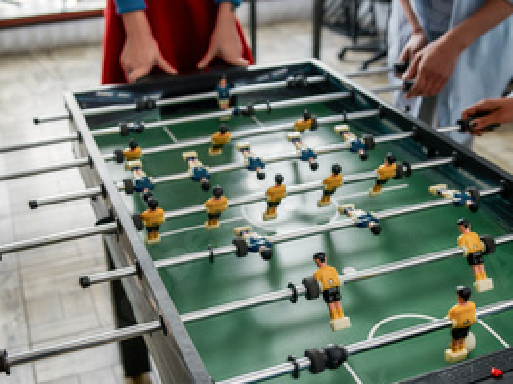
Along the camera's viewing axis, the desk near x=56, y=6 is 10.0 feet out.
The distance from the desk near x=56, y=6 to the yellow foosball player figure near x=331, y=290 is 7.6 feet.
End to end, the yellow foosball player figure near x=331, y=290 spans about 0.4 feet.
